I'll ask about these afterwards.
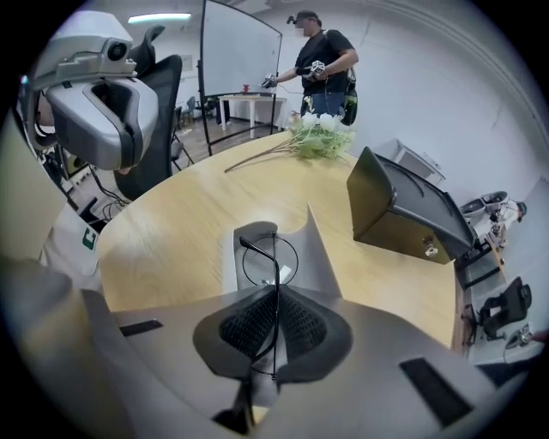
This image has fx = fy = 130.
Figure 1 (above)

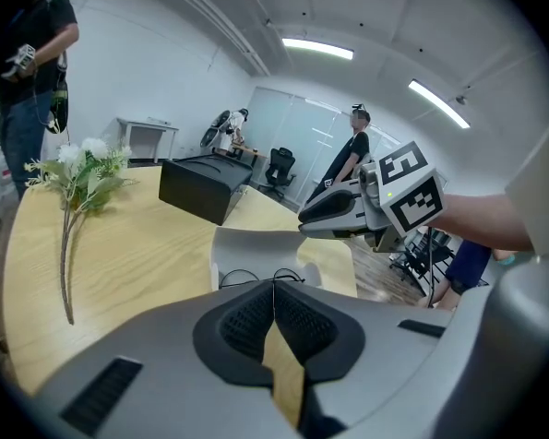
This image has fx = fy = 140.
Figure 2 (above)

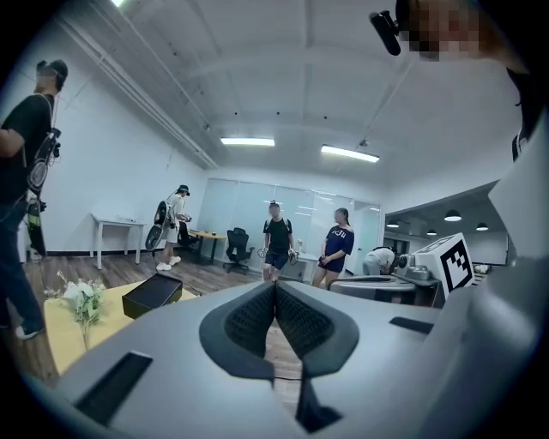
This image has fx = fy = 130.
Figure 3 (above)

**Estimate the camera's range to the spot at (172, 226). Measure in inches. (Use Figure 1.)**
Approximately 6.3 in.

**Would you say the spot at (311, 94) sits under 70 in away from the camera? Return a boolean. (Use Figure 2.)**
false

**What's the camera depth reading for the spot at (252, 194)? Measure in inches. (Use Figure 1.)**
The depth is 8.2 in.

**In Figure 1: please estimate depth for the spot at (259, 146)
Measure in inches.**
Its depth is about 12.8 in.

